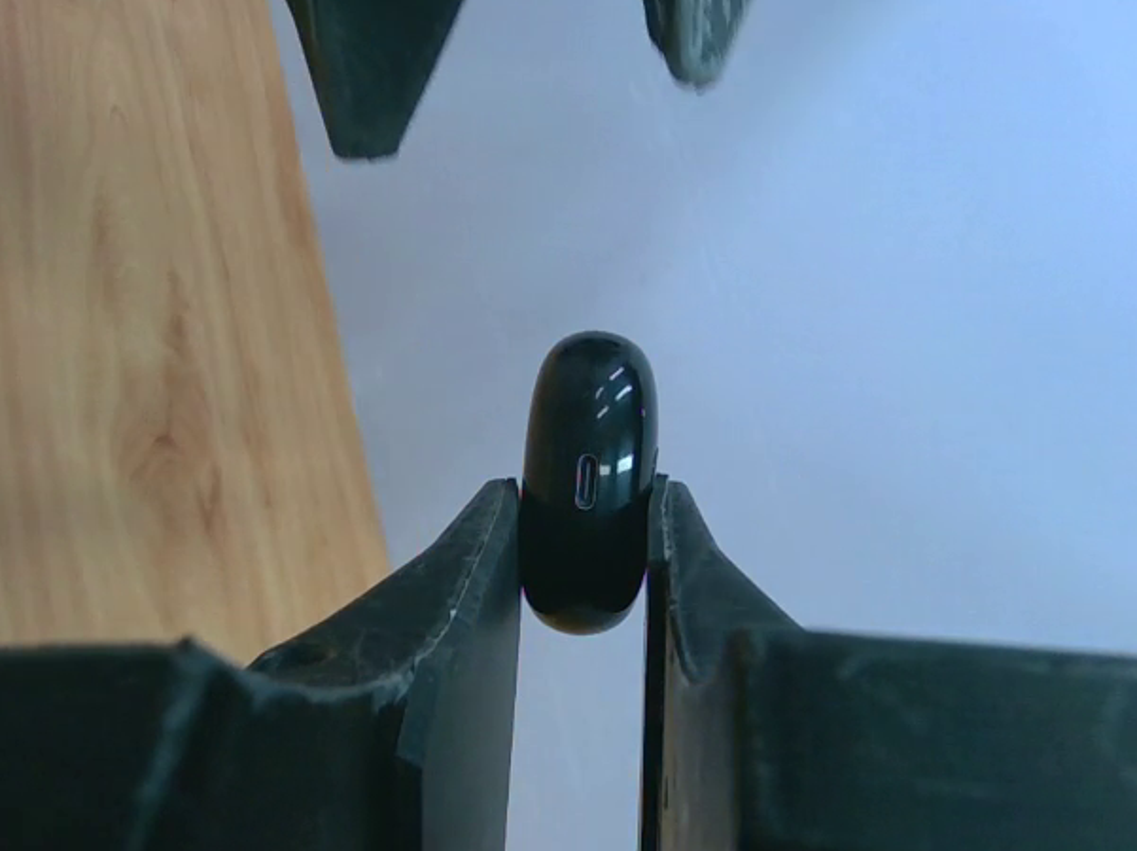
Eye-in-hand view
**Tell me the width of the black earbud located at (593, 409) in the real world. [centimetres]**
2.0 cm

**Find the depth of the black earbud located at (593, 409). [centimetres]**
13.0 cm

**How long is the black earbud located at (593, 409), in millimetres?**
50 mm

